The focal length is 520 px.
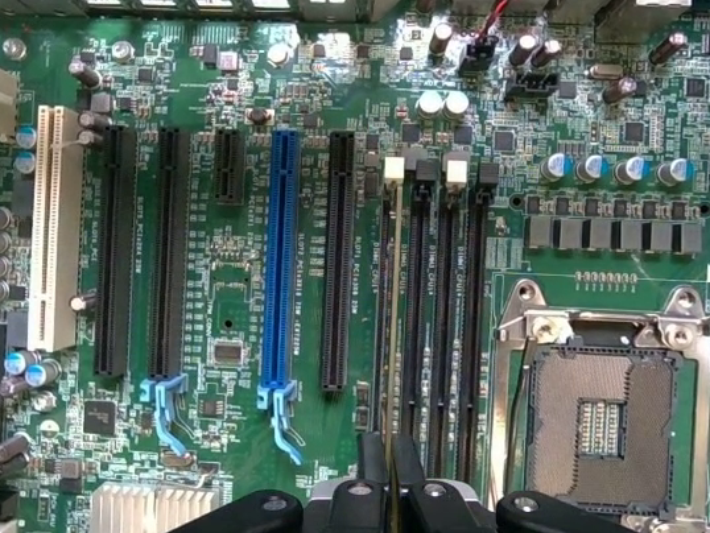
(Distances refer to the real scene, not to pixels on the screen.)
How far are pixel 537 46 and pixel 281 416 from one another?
6.27 inches

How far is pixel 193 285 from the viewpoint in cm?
19.2

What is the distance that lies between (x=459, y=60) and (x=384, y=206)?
0.198 feet

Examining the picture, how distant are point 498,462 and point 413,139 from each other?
0.396ft

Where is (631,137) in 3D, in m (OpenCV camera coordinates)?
(0.099, -0.046, 0.185)

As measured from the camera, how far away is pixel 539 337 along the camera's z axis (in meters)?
0.184

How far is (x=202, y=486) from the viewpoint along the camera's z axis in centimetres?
19.3

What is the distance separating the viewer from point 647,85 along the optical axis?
0.608 feet

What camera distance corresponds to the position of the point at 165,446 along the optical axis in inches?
7.59

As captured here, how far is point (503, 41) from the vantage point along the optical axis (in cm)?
18.7

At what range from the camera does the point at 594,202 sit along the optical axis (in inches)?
7.32

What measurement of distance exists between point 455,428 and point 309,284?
0.243 ft

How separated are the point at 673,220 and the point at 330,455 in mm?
149

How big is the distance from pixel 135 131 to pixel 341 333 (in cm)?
10.7

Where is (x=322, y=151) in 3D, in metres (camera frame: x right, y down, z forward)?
(-0.012, -0.042, 0.190)

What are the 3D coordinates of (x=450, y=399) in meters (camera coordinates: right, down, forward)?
(0.034, 0.048, 0.188)

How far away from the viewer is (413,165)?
0.186m

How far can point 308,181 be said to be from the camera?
7.47 inches
